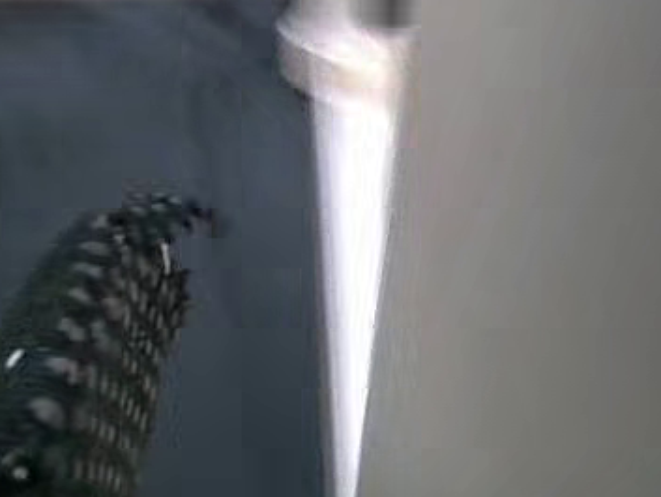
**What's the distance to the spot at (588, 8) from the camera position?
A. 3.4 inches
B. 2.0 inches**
B. 2.0 inches

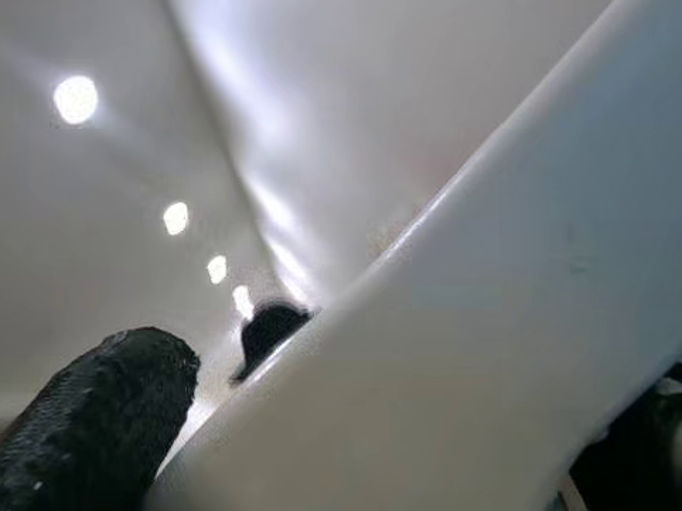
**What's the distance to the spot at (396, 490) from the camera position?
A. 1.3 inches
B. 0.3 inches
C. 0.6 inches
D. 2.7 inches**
D. 2.7 inches

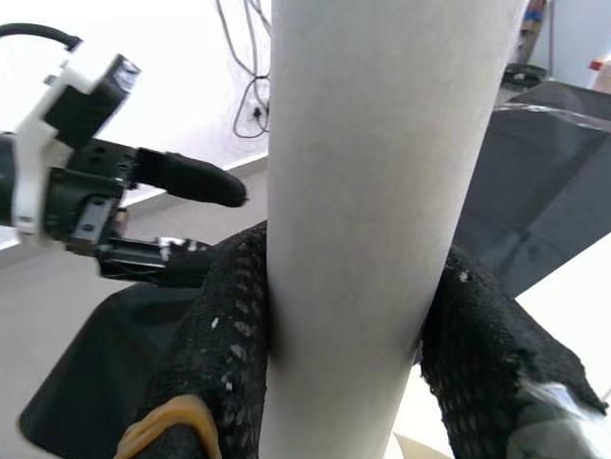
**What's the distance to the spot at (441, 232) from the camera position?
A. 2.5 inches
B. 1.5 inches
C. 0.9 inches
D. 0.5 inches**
A. 2.5 inches

